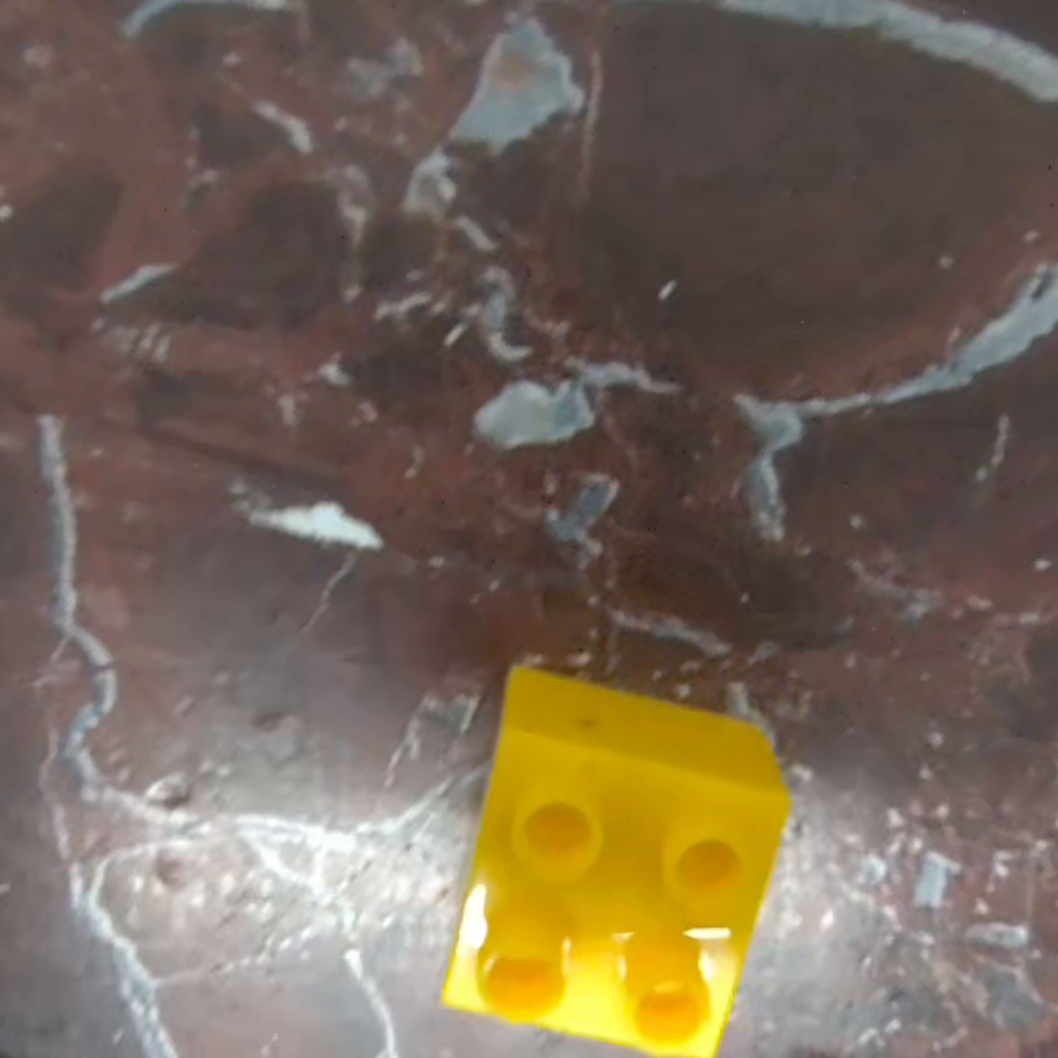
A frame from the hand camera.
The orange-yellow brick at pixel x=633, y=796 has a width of 3.1 cm.
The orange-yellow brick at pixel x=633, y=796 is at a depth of 11.0 cm.
